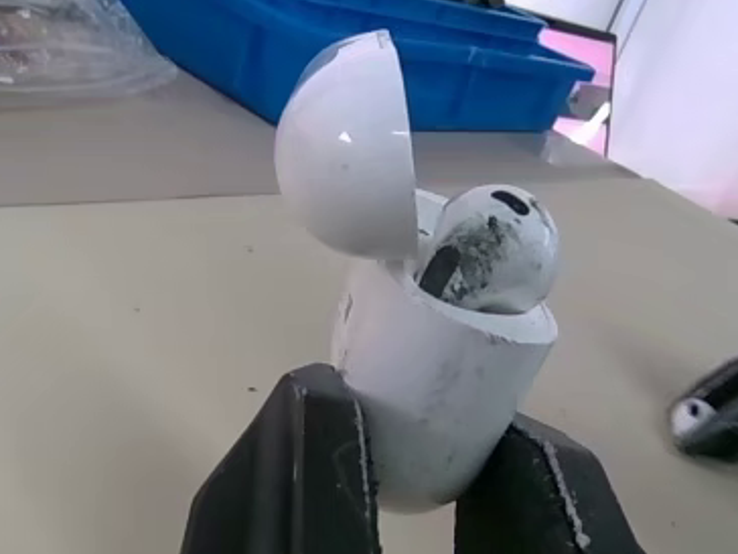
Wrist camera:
Operator: Would shifting the earbud near x=489, y=258 to the right, in the camera's view, reduce its clearance from the lid?
Robot: no
Operator: Reading the scene right to left like a line of text, which comes first, the lid or the earbud near x=489, y=258?
Robot: the earbud
